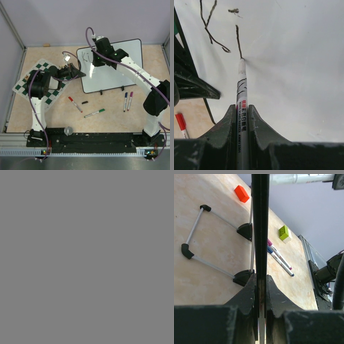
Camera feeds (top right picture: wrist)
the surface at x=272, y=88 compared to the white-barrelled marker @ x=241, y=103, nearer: The white-barrelled marker @ x=241, y=103.
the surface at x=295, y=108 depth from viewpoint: 0.236 m.
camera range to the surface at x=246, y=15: 0.144 m.
